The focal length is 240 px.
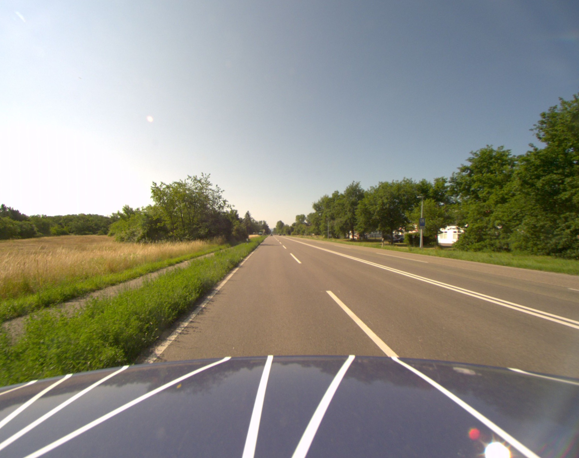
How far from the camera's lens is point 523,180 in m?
16.6

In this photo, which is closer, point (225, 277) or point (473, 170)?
point (225, 277)

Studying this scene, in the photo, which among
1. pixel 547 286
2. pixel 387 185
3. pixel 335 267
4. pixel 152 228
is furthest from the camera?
pixel 387 185

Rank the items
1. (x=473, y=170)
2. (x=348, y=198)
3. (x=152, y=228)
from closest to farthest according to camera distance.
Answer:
(x=473, y=170) < (x=152, y=228) < (x=348, y=198)

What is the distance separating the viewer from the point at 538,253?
1769cm

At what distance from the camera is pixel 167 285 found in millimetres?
6256

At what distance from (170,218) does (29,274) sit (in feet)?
102

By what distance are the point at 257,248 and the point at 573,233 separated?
23.5 meters

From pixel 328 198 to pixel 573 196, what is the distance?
6223 centimetres

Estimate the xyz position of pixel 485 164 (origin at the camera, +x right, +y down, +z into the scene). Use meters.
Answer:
(22.98, -7.53, 30.77)

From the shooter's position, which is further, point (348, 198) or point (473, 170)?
point (348, 198)

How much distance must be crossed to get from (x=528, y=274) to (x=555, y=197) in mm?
10219

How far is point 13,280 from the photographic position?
19.5 ft

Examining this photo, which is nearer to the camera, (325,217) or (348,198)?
(348,198)

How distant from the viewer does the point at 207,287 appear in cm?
659

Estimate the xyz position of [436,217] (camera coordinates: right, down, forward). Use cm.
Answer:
(1707, -136, 3003)

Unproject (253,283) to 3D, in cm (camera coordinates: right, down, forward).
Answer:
(-125, 183, 796)

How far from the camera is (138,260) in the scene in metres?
11.7

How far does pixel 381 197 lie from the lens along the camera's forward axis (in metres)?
38.6

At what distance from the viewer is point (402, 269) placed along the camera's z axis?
35.4 ft

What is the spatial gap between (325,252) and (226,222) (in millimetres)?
19824

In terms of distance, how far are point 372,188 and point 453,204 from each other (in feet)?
39.2

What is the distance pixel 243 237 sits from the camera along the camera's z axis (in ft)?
171
